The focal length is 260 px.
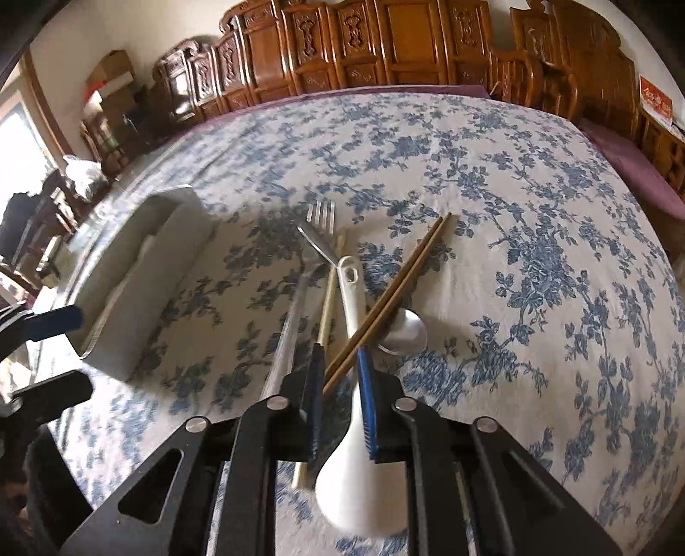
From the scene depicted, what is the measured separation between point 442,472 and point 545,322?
144 mm

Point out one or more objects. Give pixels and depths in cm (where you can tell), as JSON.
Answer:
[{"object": "white ceramic spoon", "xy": [355, 428], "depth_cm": 11.5}, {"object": "pale chopstick", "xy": [326, 308], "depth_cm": 17.8}, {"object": "metal spoon", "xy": [405, 332], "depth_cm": 15.5}, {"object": "purple cushion", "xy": [634, 163]}]

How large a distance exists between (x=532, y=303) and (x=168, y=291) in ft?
0.997

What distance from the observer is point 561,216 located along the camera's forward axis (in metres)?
0.181

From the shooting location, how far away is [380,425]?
0.233 ft

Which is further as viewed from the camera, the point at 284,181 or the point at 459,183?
the point at 284,181

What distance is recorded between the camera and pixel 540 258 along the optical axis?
0.164 m

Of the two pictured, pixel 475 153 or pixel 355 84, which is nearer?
pixel 475 153

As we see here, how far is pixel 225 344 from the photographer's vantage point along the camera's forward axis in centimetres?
17.8

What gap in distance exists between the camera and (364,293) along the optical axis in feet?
0.571

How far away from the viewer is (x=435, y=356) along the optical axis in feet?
0.474

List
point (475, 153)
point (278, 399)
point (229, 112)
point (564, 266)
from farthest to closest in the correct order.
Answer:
point (229, 112) > point (475, 153) > point (564, 266) > point (278, 399)

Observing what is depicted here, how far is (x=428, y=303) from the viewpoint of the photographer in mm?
165

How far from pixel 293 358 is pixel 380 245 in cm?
10.7

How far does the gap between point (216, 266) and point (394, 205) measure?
0.572ft

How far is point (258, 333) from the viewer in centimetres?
17.8

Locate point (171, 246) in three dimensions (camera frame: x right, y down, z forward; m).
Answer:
(-0.159, -0.040, 0.209)

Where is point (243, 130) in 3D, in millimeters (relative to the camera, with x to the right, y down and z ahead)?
(-212, -345, 473)
